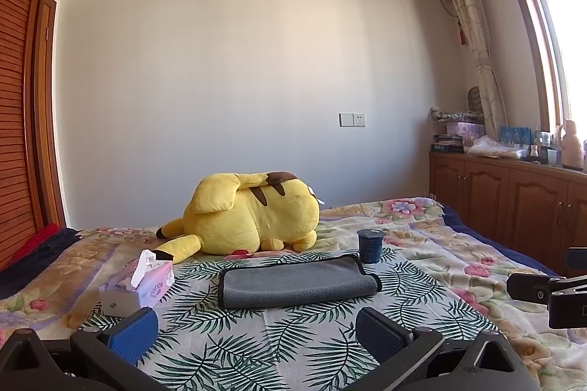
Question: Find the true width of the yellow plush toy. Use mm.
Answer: Maybe 214 mm.

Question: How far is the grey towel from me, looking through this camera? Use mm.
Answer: Close to 579 mm.

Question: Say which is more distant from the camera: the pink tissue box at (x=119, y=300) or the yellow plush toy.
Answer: The yellow plush toy sits farther back.

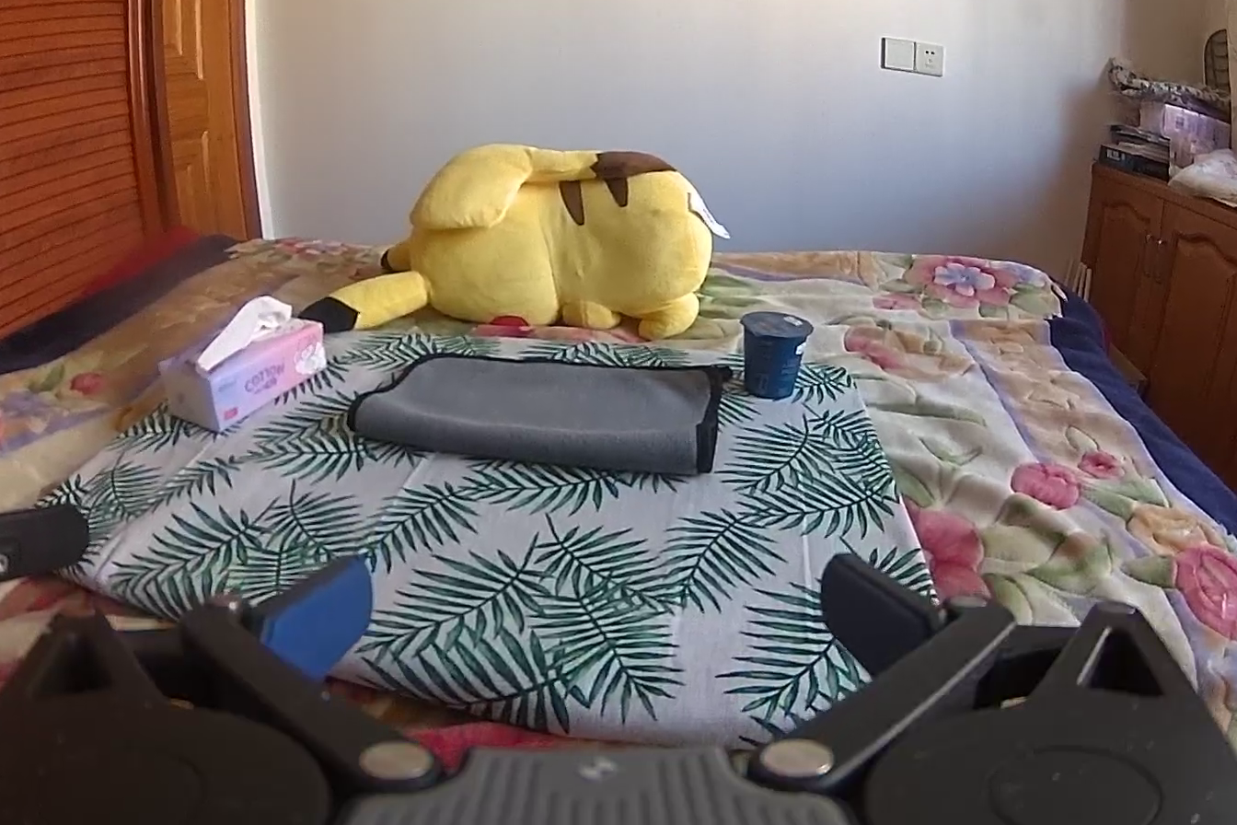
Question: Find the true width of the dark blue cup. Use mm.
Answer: Maybe 53 mm.

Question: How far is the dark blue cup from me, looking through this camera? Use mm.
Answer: Close to 597 mm.

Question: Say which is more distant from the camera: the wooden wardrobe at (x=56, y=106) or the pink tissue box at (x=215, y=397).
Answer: The wooden wardrobe sits farther back.

